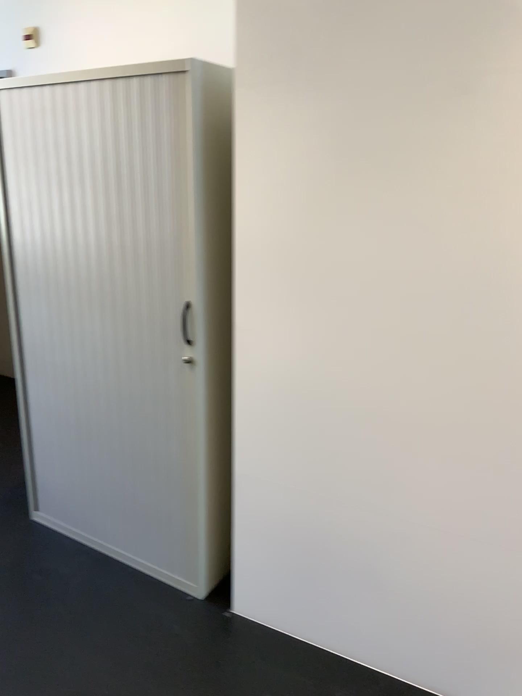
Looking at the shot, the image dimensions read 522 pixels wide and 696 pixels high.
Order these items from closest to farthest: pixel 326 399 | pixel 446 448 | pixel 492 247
pixel 492 247
pixel 446 448
pixel 326 399

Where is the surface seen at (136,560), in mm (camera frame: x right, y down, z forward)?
(-509, 902, 2381)

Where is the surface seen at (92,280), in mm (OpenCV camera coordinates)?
(-623, -225, 2160)

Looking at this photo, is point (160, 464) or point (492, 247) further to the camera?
point (160, 464)

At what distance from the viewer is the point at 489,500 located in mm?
1604

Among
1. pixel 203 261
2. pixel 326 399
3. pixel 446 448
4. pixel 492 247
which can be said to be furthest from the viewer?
pixel 203 261

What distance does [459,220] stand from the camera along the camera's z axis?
1.47 metres

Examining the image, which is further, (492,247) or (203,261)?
(203,261)

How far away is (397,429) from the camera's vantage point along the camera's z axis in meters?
1.69

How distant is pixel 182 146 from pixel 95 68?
1.42ft

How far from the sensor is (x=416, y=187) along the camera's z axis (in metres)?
1.51

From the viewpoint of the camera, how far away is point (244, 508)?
2.03 metres

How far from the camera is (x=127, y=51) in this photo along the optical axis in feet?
7.84

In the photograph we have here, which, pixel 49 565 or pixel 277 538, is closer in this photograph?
pixel 277 538

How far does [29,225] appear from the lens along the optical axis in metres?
2.29

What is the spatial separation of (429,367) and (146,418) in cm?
108

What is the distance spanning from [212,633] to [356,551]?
63 cm

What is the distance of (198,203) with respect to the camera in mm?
1853

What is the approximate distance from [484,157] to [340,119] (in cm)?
39

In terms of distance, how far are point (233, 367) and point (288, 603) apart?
0.86 metres

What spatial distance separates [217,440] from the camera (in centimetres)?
218

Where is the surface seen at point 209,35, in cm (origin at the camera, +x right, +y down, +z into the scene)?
(-20, -118, 224)

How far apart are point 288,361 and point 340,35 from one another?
920 millimetres
